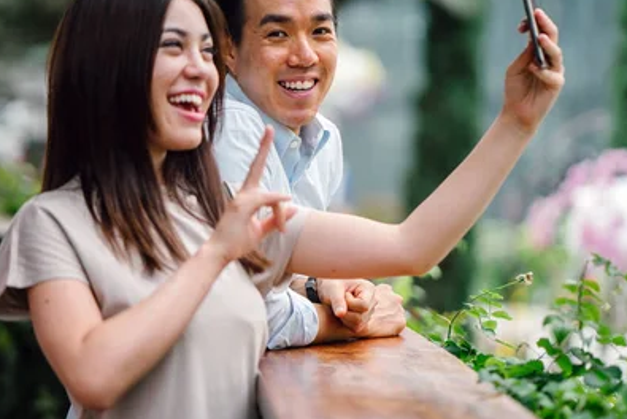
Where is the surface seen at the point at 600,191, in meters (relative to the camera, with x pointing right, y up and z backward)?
(1.61, 0.10, -7.23)

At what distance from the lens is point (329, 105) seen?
21741mm

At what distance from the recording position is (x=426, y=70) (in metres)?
17.3

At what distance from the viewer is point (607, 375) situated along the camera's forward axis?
2094 mm

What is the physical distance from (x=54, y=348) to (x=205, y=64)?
1.86 ft

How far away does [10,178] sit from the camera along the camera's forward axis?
7268mm

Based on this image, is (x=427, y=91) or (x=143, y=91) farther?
(x=427, y=91)

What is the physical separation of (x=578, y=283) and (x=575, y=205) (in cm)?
479

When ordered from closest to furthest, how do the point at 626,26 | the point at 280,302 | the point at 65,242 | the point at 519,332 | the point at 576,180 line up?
the point at 65,242
the point at 280,302
the point at 576,180
the point at 519,332
the point at 626,26

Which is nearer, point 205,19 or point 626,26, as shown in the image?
point 205,19

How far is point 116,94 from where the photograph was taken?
7.02 ft

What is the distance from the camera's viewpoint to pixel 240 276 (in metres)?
2.19

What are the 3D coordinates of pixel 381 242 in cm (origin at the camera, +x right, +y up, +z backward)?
(12, -6, -226)

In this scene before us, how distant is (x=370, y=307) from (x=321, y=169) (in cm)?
43

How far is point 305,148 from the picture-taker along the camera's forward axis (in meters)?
2.88

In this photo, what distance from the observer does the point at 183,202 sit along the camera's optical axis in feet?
7.50

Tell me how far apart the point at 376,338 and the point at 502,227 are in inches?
706

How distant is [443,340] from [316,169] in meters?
0.49

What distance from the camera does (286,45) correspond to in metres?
2.72

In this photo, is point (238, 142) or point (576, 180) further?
point (576, 180)

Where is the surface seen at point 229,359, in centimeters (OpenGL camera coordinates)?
(-14, -24, -210)

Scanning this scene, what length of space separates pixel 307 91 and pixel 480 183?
623 millimetres

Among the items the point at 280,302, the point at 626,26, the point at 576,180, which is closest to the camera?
the point at 280,302
